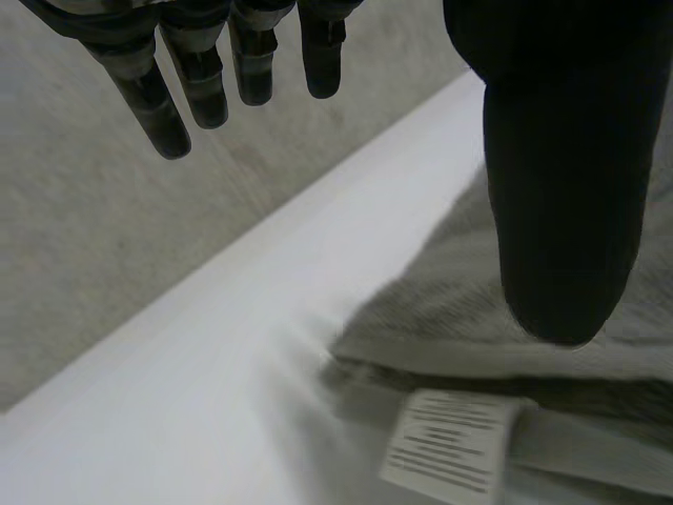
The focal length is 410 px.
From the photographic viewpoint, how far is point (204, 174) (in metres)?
0.66

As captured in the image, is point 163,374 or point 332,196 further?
point 332,196

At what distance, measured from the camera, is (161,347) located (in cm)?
46.5

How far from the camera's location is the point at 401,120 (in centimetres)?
78.3

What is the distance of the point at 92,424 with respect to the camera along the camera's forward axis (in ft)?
1.30

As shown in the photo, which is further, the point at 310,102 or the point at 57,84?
the point at 310,102

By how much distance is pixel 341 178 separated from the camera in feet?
2.13

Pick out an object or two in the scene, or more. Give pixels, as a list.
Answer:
- white sewn-in label [452, 453]

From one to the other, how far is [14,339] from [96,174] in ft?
0.85

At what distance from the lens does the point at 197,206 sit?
0.66m

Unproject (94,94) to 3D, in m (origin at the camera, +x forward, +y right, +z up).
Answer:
(0.572, -0.340, 0.227)

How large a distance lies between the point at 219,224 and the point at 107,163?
0.596ft

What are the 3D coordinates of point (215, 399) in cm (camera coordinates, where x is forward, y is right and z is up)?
(32.2, -9.6, -11.2)

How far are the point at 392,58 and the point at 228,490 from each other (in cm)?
76.2

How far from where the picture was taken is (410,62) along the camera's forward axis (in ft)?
2.61

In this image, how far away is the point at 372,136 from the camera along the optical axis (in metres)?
0.78

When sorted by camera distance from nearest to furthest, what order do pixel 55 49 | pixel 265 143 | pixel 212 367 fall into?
pixel 212 367
pixel 55 49
pixel 265 143

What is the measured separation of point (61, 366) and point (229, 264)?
0.29 m
